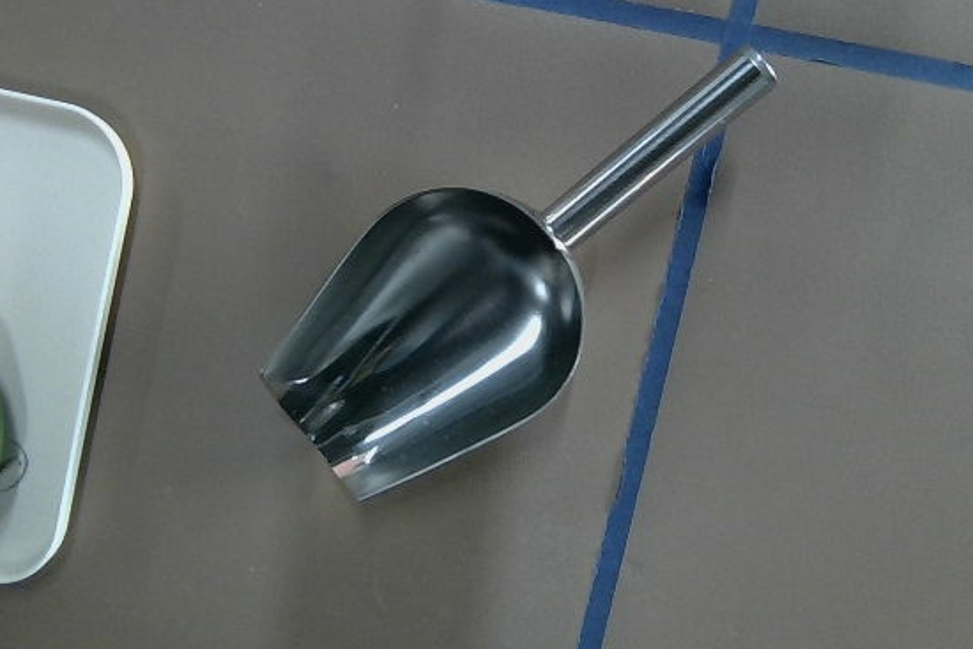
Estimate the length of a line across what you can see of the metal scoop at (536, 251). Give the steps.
Actual size ≈ 23.7 cm
Opposite edges: (308, 436), (768, 65)
Size in pixels = sqrt((768 - 308)^2 + (436 - 65)^2) = 591 px
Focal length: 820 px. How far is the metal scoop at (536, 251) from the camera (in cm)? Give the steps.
Distance = focal length * actual size / size in pixels = 820 * 23.7 / 591 = 32.9 cm
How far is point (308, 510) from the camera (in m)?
0.369
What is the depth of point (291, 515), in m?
0.370
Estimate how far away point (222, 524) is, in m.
0.375
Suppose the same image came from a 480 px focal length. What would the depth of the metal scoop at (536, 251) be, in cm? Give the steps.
Distance = focal length * actual size / size in pixels = 480 * 23.7 / 591 = 19.2 cm
